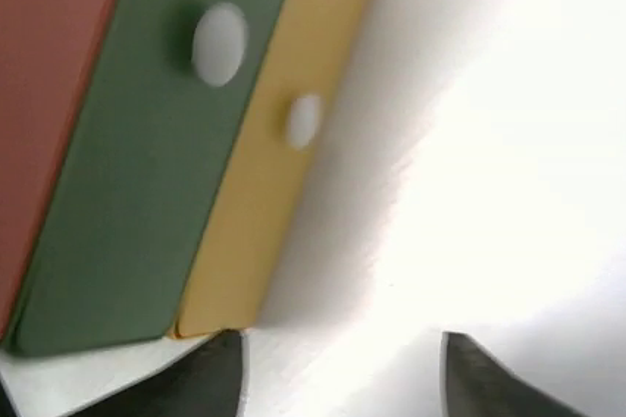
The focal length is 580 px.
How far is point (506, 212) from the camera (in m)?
0.253
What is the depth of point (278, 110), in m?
0.218
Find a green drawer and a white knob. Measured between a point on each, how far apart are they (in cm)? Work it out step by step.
Green drawer: at (156, 131), depth ≈ 15.6 cm
White knob: at (221, 35), depth ≈ 15.9 cm
Difference across the image ≈ 3.2 cm
Depth difference = 15.9 − 15.6 = 0.3 cm
Distance = √(difference across the image² + depth difference²) = √(3.2² + 0.3²) = 3.2 cm
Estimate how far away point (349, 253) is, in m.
0.269
